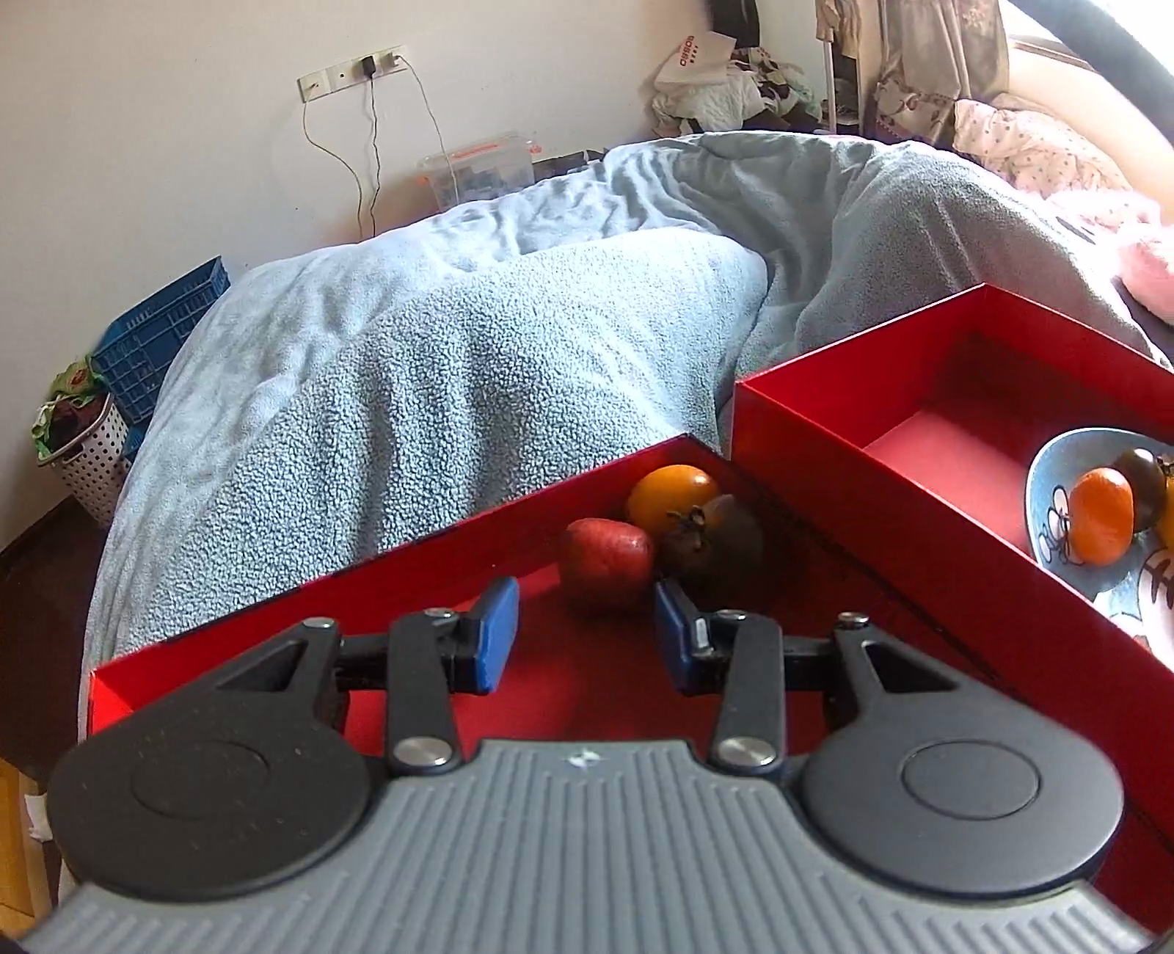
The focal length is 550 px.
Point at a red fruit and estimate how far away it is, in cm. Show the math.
Position in the image: (606, 562)
Edges: (557, 566), (652, 566)
Span in the image = 652 - 557 = 95 px
True span ~ 2.8 cm
Distance from the camera = focal length * true span / span in the image = 550 * 2.8 / 95 = 16.2 cm
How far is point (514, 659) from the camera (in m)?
0.165
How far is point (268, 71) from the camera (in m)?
1.107
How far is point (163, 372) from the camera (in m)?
1.170
